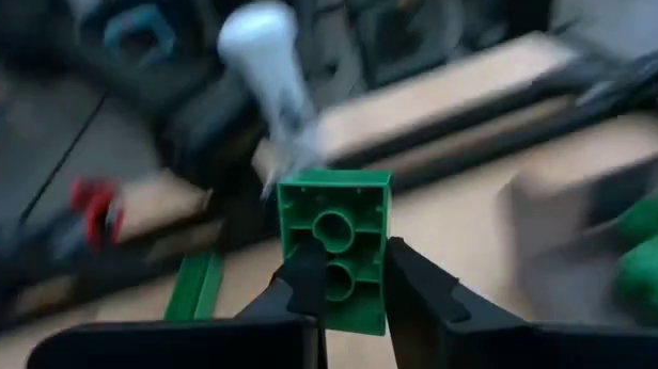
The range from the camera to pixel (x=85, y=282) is 33.5 centimeters.
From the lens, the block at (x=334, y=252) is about 8.9 centimeters away.
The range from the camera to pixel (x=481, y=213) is 28.2 centimeters.
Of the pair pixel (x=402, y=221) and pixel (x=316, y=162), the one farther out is pixel (x=316, y=162).
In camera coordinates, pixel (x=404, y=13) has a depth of 187.9 centimeters.
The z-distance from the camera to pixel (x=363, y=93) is 206.9 centimeters.
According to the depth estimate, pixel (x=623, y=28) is 179.1 centimeters from the camera.
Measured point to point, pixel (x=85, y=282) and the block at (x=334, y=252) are 35.2 centimeters apart.
